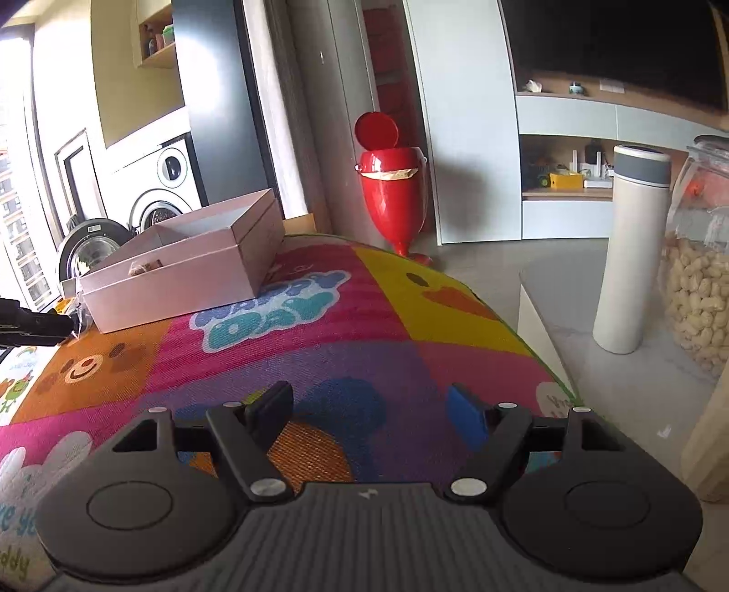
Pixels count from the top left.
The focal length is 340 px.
Operator: At which pixel can you see a white flask, and how far away, in inches? Not visible? Then just say "can't see it".
Robot: (x=631, y=246), 10 inches
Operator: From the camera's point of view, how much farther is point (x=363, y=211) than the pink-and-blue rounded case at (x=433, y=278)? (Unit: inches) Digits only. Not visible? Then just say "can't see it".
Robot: can't see it
Operator: depth of point (x=157, y=79)
(Unit: inches) Digits only.
Robot: 58
Operator: Give me the direct distance from point (x=169, y=140) to point (x=288, y=265). (Unit: inches) Digits only.
Robot: 54
